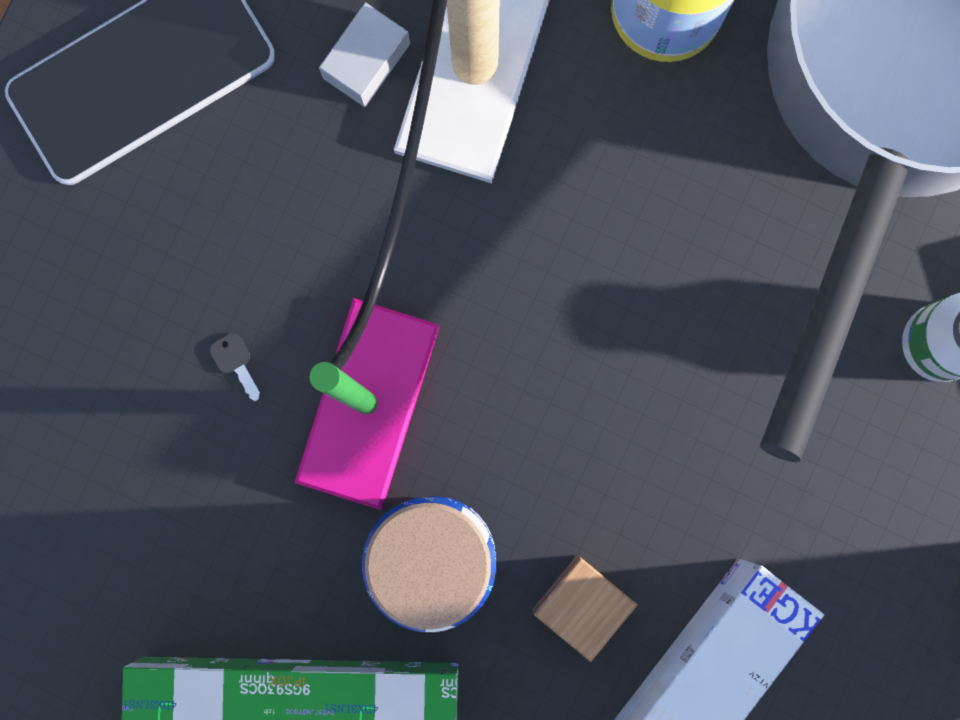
camera depth of the jar near (x=429, y=564) (m): 0.91
the block near (x=365, y=54)–the key near (x=235, y=361) distance (m): 0.19
the key near (x=235, y=361) z-depth (m): 1.01
the phone near (x=135, y=80) depth (m): 1.02
the phone near (x=135, y=80) → the spot at (x=948, y=507) length (m): 0.52
